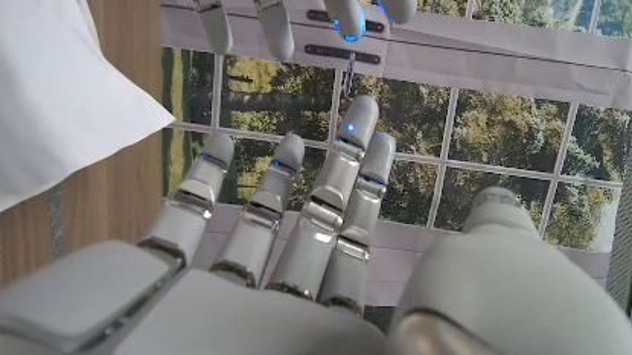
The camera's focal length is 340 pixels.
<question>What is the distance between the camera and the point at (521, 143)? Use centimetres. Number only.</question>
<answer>56.8</answer>
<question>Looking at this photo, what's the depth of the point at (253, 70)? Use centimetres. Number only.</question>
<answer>58.7</answer>
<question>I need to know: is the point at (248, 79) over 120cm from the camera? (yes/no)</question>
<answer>No</answer>
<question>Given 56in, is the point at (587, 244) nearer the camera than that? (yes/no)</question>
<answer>Yes</answer>
